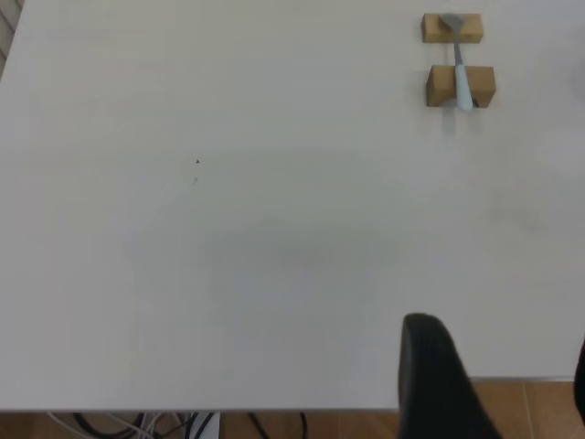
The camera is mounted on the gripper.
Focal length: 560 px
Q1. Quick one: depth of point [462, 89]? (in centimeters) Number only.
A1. 53.6

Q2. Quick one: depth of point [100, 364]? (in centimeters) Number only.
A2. 46.6

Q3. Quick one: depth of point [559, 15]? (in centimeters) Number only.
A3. 62.7

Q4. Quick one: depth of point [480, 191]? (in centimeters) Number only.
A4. 53.4

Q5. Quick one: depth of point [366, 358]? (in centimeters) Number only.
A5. 46.9

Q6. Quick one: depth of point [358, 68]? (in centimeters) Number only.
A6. 59.6

